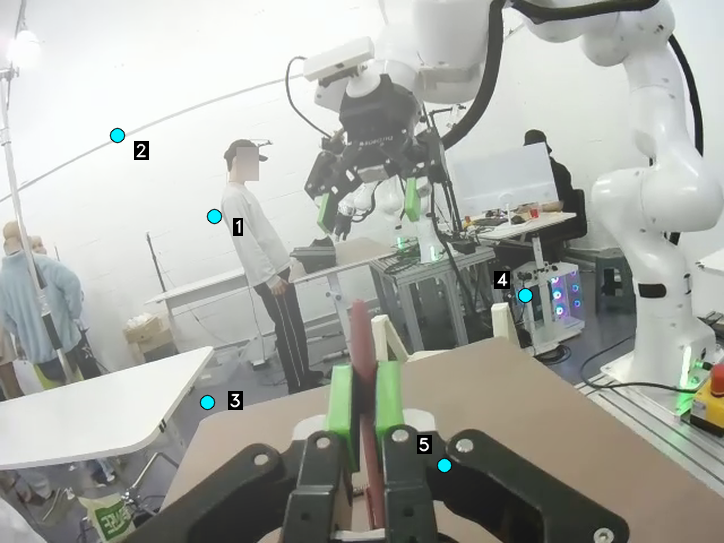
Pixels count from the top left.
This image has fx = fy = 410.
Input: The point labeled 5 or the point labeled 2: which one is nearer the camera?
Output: point labeled 5
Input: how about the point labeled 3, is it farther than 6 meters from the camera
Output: no
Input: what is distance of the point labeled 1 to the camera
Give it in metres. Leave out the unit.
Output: 3.97
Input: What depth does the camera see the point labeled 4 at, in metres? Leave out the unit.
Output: 2.38
